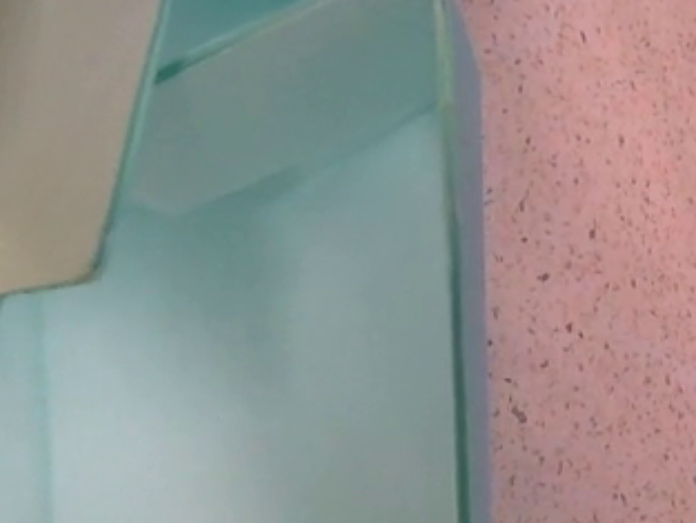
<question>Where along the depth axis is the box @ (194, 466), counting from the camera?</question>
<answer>approx. 0.164 meters</answer>
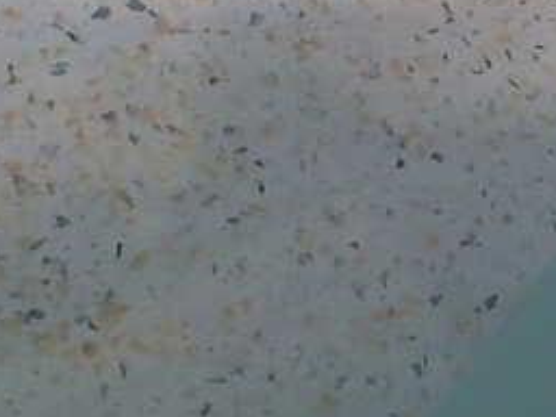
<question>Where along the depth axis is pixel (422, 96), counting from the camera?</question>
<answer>approx. 0.174 meters</answer>
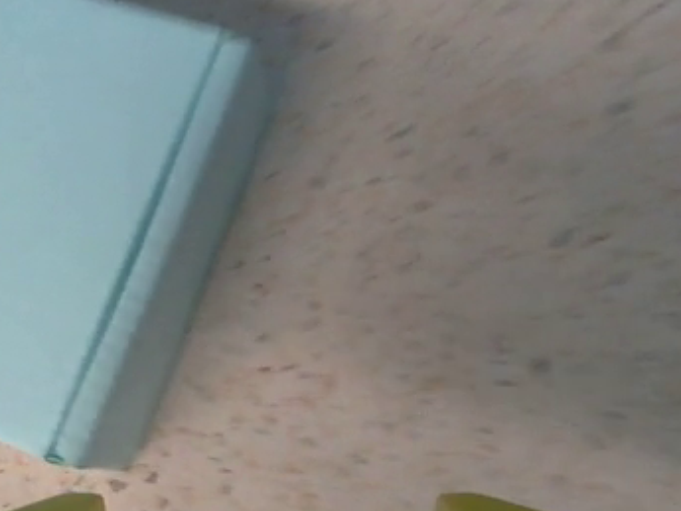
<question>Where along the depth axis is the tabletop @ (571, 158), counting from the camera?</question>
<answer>approx. 0.200 meters</answer>
